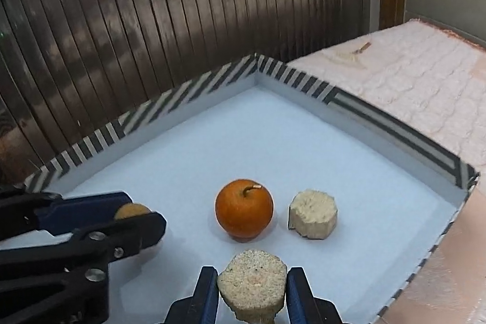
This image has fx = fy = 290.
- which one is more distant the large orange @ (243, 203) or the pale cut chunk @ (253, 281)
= large orange
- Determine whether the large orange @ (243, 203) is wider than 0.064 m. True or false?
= false
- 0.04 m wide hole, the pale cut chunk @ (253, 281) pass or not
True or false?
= true
